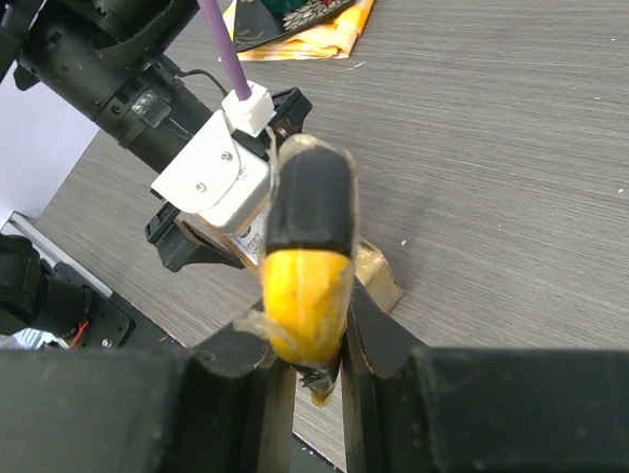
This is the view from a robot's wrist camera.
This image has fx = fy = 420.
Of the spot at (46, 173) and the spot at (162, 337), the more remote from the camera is the spot at (46, 173).
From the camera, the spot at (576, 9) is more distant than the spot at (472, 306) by 0.060 m.
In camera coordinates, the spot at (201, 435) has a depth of 0.043 m.
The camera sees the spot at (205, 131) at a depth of 0.210 m.
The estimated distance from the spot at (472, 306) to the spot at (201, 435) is 0.323 m.
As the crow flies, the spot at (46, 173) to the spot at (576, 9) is 0.806 m.
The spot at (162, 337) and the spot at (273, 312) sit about 0.432 m from each other.
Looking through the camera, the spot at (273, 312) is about 0.075 m away.
